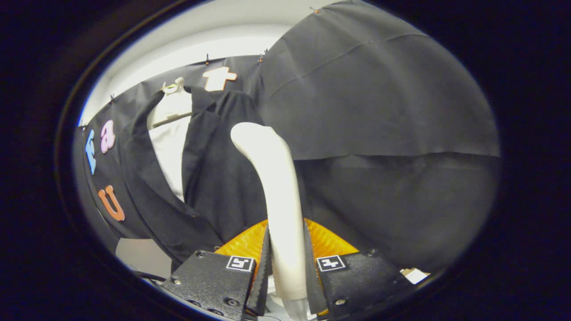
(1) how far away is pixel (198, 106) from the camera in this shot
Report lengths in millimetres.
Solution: 227
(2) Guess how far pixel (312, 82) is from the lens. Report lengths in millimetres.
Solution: 427
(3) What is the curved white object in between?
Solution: It is between the two jaws of your gripper.
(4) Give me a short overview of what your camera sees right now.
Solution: A long, curved white object is held between the gripper's jaws in front of walls covered in black cloth. On the left, a dark garment hangs open with something white showing in its opening. Several colourful letters are on the dark cloth around it.
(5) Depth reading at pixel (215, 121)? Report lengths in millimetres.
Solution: 248
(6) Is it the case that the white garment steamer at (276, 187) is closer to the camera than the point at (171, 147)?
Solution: Yes.
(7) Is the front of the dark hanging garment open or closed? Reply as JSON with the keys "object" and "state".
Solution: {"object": "dark hanging garment", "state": "open"}
